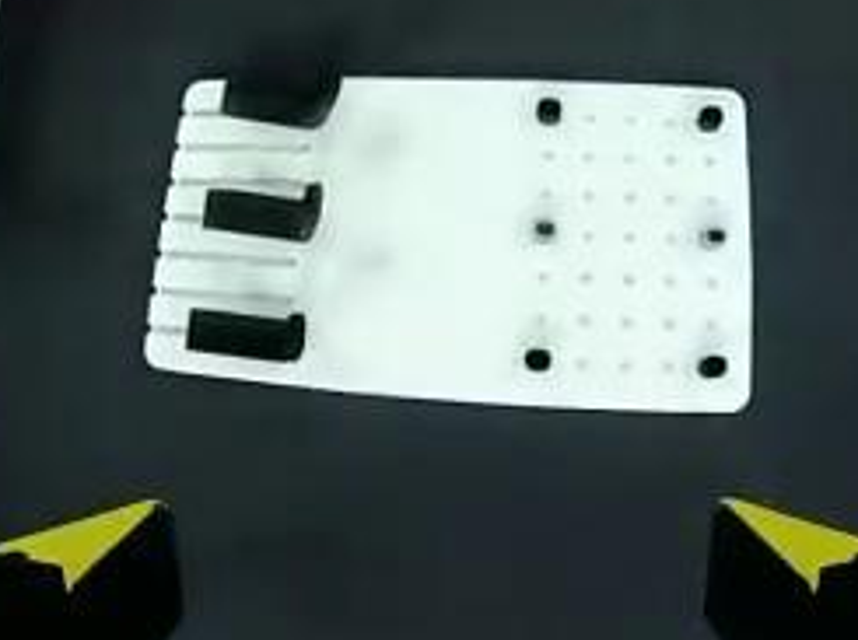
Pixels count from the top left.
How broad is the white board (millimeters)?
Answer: 157
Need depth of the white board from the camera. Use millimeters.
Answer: 348
